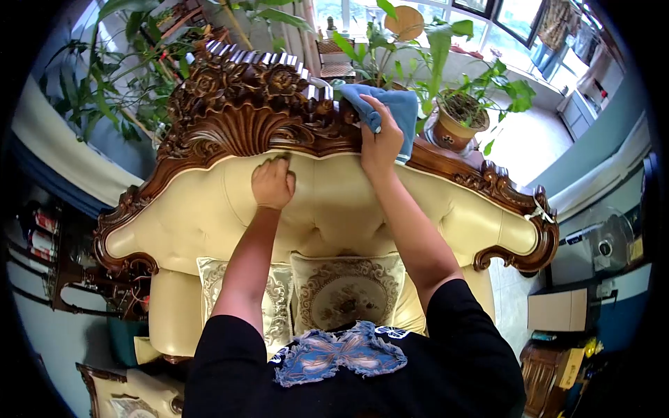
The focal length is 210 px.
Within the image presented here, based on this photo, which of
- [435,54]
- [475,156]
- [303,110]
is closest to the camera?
[435,54]

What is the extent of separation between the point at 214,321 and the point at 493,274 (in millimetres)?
1806

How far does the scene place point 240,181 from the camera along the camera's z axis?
1.589 feet

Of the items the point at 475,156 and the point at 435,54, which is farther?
the point at 475,156

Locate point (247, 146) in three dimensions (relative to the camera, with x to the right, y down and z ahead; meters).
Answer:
(-0.177, -0.130, 0.417)

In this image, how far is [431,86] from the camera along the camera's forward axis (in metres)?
0.263

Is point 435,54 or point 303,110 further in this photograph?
point 303,110

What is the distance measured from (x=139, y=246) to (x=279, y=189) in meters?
0.941

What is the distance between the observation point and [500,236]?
0.520 m

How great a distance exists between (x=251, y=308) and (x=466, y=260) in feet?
2.515

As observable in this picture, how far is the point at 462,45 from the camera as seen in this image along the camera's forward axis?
1442 millimetres

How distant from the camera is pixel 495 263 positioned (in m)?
1.285

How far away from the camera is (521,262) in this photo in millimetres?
485

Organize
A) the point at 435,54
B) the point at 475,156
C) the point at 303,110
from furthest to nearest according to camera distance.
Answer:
the point at 475,156 → the point at 303,110 → the point at 435,54

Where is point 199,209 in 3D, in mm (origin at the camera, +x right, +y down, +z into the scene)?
(-399, 8, 564)

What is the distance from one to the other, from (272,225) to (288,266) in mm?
439

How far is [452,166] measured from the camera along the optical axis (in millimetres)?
528

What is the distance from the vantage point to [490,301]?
59.6 cm

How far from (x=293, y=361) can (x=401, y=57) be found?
2.645ft

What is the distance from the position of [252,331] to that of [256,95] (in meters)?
0.387

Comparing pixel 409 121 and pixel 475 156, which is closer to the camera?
pixel 409 121

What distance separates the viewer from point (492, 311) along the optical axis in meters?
0.586

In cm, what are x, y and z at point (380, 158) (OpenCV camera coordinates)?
(8.4, -8.2, 34.7)
